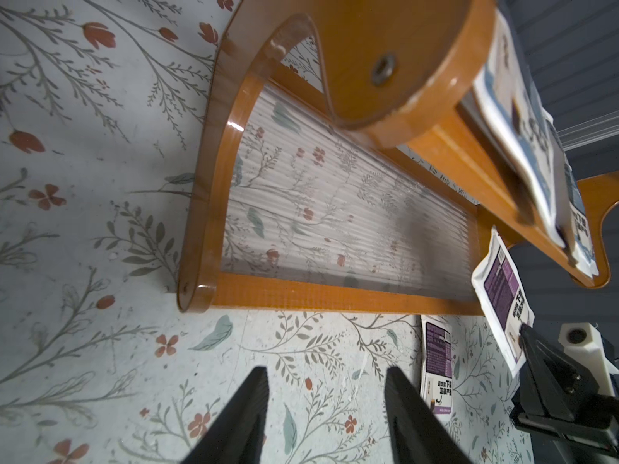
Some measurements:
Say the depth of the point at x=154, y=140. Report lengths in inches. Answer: 6.8 in.
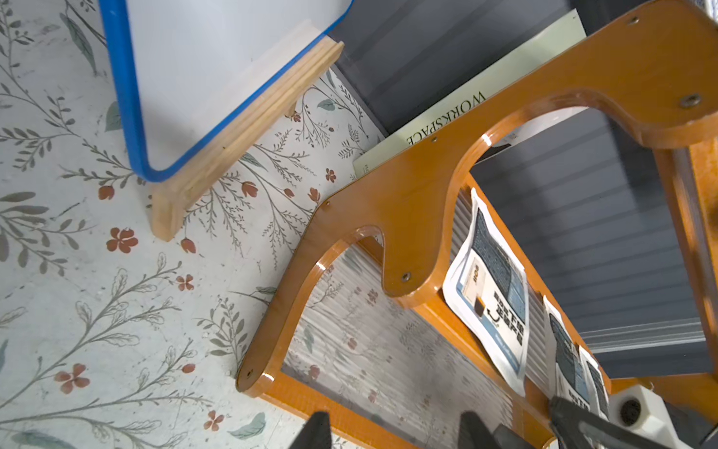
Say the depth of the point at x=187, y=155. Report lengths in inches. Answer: 7.5 in.
